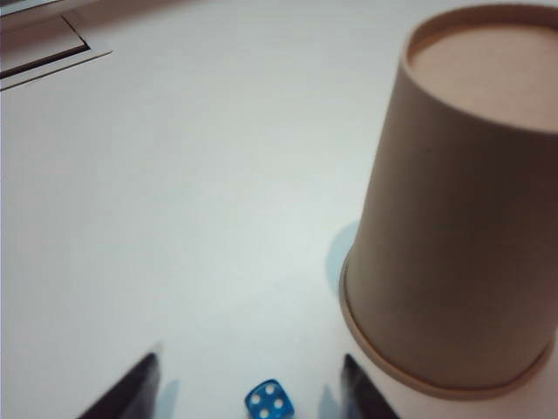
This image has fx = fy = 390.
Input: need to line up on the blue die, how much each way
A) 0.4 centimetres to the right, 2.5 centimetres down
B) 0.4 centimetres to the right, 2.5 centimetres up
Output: A
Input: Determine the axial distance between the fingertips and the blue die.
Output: 0.8 centimetres
